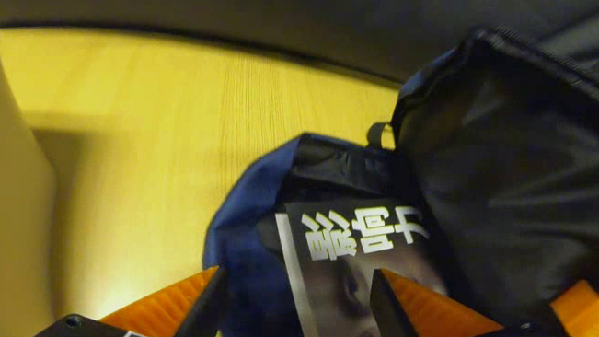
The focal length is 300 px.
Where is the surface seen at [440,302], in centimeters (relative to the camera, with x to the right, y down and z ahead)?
(6.1, 6.8, 10.6)

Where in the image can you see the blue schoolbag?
[247, 281]

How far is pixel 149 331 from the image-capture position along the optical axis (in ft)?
0.265

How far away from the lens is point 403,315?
0.100 meters

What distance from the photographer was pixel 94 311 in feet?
0.600

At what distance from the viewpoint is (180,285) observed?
123 millimetres

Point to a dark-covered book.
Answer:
(352, 272)

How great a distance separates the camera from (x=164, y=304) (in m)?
0.103

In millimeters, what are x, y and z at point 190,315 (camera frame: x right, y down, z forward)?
(-43, 67, 98)

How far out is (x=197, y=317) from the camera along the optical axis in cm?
10.0

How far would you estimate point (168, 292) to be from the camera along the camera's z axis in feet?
0.373

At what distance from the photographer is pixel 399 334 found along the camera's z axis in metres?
0.091
